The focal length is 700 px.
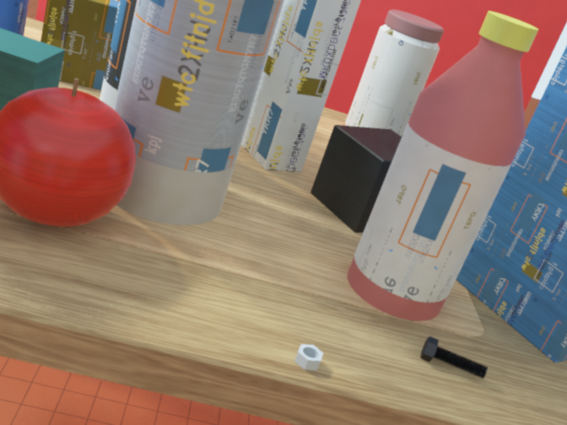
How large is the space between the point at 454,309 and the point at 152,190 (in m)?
0.219

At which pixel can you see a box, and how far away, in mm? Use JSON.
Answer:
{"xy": [81, 37], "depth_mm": 622}

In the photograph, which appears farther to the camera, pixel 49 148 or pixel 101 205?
pixel 101 205

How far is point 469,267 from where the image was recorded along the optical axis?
510 millimetres

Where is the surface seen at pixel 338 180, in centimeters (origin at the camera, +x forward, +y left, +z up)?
(55.4, -4.4, 2.5)

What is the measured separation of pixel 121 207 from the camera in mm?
465

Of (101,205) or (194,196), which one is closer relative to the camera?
(101,205)

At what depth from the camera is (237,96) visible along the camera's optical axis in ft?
1.443

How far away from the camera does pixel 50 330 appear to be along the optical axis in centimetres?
34.7

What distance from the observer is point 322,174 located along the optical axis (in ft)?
1.868

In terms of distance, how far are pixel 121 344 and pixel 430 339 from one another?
0.585ft

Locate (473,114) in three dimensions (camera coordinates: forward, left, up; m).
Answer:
(0.394, -0.107, 0.055)

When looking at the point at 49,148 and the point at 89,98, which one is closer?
the point at 49,148

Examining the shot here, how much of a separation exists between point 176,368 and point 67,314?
0.200ft

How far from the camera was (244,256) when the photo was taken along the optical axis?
1.500 ft

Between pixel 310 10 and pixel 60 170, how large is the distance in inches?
10.13

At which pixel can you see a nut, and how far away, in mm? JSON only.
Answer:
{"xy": [309, 357], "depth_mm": 371}

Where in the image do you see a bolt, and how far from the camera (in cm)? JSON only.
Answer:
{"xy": [450, 358], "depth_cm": 41.0}

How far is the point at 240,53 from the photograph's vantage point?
16.67 inches

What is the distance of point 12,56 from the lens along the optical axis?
0.515 meters
